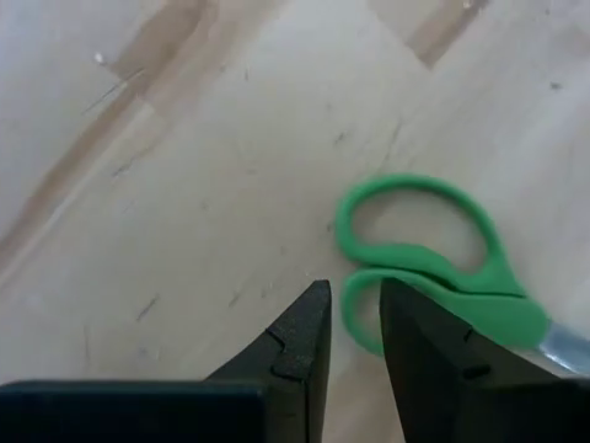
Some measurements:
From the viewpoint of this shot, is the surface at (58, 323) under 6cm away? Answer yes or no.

No.

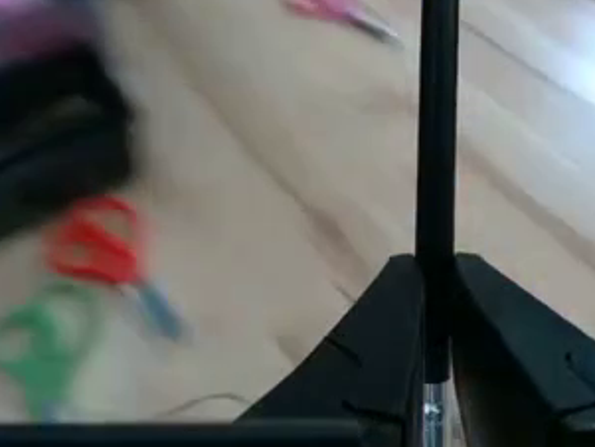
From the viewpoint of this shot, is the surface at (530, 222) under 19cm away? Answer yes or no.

No.

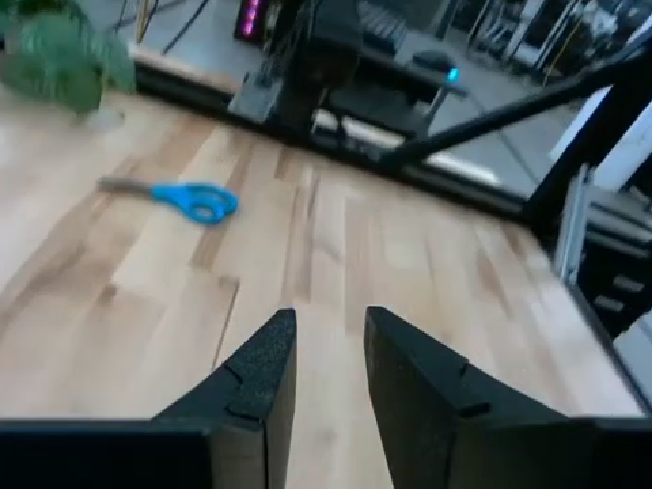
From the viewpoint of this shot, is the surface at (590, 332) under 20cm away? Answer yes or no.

No.

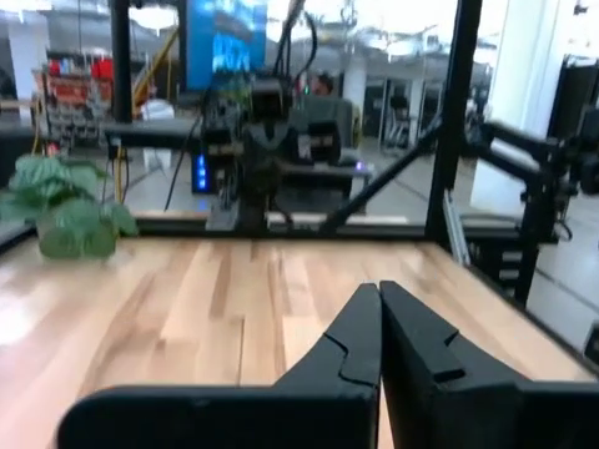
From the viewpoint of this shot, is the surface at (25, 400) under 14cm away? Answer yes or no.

No.

